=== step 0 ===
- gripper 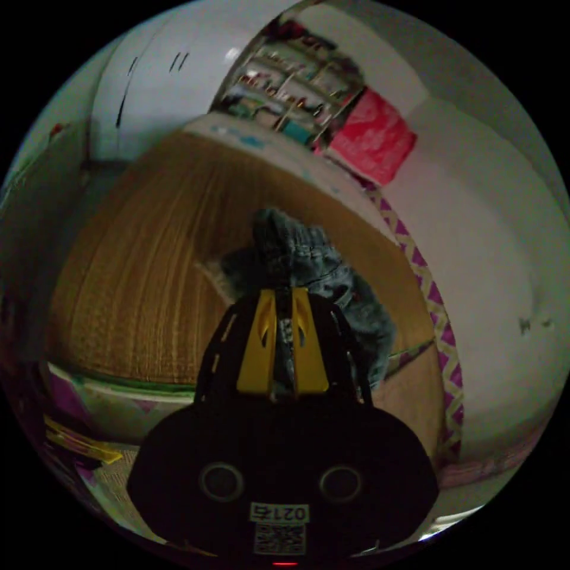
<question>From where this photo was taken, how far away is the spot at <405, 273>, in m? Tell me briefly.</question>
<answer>Somewhere near 1.48 metres.</answer>
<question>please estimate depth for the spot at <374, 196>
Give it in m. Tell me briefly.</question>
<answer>Maybe 2.24 metres.</answer>
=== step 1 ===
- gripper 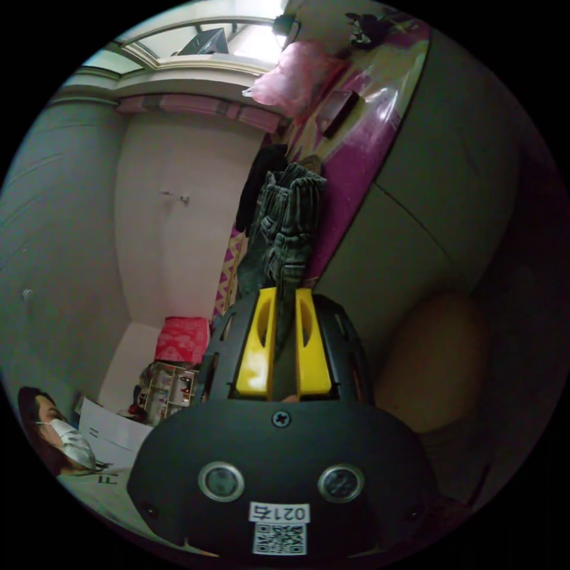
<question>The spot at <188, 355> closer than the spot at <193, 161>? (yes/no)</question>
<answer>No.</answer>
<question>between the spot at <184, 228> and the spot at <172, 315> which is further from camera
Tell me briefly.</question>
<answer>That's the spot at <172, 315>.</answer>
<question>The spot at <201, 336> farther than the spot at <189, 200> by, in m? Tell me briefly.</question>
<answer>The gap is 1.28 metres.</answer>
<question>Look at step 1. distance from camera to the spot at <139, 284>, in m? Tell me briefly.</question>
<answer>I'd say 2.88 metres.</answer>
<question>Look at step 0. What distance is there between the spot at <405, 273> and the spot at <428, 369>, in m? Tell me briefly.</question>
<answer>It comes to 0.95 metres.</answer>
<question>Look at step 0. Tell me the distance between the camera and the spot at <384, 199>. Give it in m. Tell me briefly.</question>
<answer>Maybe 2.12 metres.</answer>
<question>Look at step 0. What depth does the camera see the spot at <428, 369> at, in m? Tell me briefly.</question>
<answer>The spot at <428, 369> sits about 1.01 metres away.</answer>
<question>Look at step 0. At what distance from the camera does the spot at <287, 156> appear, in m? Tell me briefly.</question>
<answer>The spot at <287, 156> sits about 1.23 metres away.</answer>
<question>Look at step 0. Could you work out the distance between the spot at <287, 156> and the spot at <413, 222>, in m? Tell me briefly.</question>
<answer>Estimated: 1.80 metres.</answer>
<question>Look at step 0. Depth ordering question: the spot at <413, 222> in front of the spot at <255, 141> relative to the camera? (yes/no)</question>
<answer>No.</answer>
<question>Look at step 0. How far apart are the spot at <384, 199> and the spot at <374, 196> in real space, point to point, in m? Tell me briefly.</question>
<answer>The distance is about 0.18 metres.</answer>
